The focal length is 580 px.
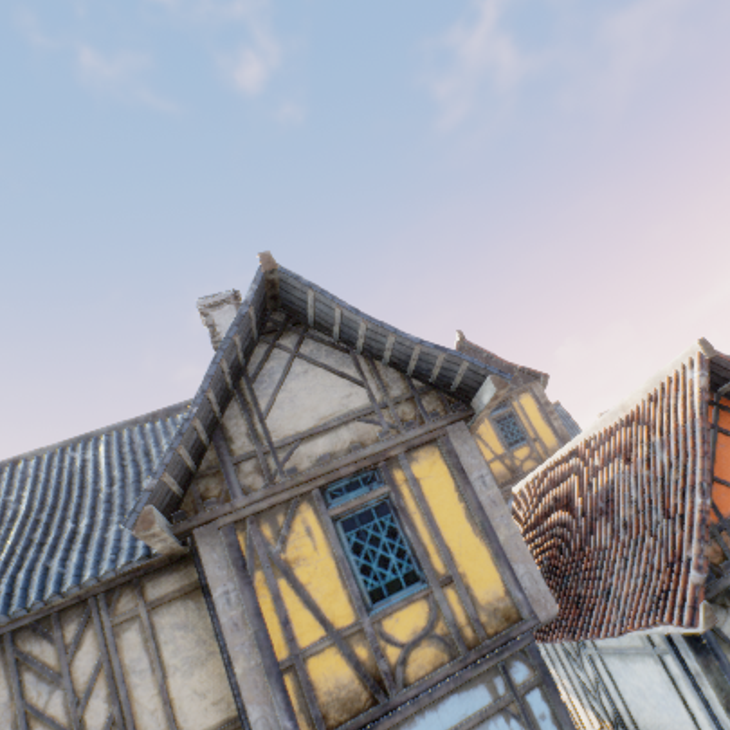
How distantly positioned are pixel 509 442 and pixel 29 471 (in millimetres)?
15248

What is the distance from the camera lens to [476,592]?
25.7 feet

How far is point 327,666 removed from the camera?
7365mm

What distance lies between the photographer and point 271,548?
787 cm

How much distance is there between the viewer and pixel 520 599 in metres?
7.77

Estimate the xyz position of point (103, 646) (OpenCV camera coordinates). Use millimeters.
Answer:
(-3260, 3596, 8101)

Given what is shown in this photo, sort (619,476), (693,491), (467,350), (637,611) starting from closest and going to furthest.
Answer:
(693,491) < (637,611) < (619,476) < (467,350)

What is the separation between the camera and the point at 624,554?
878 cm

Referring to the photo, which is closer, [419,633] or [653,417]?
[419,633]

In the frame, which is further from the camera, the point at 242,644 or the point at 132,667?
the point at 132,667

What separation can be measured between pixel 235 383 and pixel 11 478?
4.68 m

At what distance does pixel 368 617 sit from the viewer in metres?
7.59

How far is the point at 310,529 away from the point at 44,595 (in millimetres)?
3294

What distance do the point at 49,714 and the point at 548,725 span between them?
6109mm

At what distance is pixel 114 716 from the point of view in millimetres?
7789

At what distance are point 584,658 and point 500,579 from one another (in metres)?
4.21

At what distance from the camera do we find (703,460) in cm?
725

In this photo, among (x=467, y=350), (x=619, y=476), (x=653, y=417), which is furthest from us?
(x=467, y=350)

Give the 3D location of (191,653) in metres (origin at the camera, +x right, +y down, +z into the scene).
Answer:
(-2.19, 3.78, 8.15)

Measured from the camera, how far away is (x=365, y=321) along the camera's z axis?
8.32 meters

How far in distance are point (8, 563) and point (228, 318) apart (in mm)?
5856

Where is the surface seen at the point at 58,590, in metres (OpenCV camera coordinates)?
(-3.72, 2.79, 7.90)
